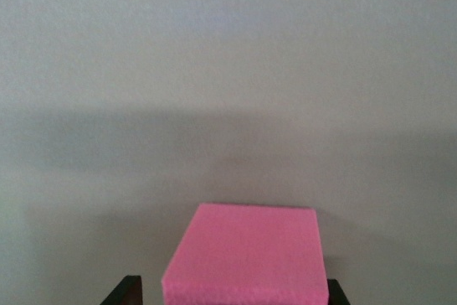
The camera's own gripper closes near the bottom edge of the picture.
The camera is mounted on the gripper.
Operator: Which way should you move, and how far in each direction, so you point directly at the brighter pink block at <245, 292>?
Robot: Right by 0.3 inches, up by 1.0 inches.
